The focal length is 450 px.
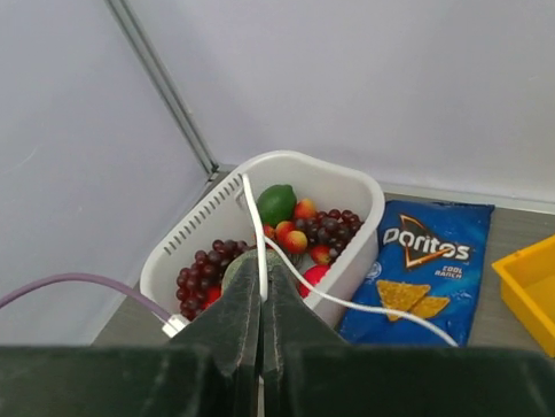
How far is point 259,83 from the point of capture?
0.831 meters

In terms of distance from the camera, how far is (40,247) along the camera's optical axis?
775 mm

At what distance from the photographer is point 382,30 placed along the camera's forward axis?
2.103ft

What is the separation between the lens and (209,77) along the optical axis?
88.1 centimetres

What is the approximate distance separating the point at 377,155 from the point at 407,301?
11.58 inches

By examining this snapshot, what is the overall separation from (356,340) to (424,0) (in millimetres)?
459

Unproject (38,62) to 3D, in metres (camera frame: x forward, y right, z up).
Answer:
(0.726, -0.390, 0.237)

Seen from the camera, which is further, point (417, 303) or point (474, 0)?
point (417, 303)

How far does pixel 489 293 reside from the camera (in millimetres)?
634

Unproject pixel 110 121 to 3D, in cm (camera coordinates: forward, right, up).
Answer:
(85.4, -31.9, 16.6)

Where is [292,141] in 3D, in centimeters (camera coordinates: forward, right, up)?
(90.9, 3.1, 13.3)

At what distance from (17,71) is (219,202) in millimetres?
378

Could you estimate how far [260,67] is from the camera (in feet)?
2.620

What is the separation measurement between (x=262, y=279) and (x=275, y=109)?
0.768 meters

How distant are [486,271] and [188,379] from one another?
0.701 m

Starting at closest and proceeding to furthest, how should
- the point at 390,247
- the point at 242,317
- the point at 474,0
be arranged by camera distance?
the point at 242,317, the point at 474,0, the point at 390,247

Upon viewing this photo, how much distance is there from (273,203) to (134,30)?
428 mm

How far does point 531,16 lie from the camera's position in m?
0.540

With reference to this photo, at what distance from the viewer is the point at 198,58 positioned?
85.4 cm

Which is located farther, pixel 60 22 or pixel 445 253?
pixel 60 22

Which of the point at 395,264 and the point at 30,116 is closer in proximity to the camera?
the point at 395,264

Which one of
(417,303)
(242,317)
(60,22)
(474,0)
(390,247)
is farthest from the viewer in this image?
(60,22)

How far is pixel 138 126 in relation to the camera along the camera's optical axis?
0.910 metres
